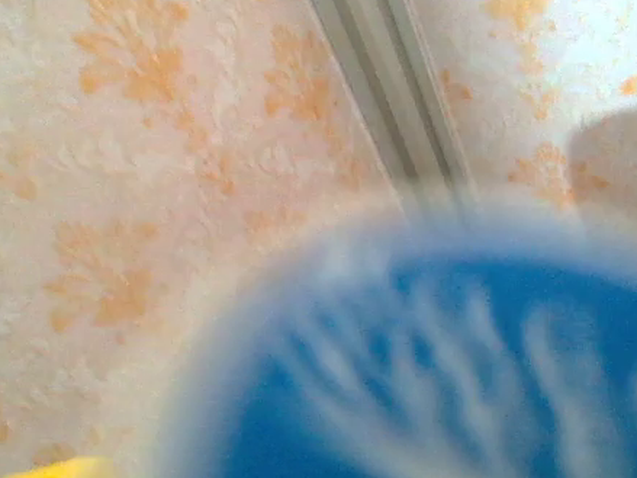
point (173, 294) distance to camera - 26.3 centimeters
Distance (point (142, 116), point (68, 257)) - 6.6 centimeters
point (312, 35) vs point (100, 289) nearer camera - point (100, 289)
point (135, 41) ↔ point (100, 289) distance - 10.3 centimeters
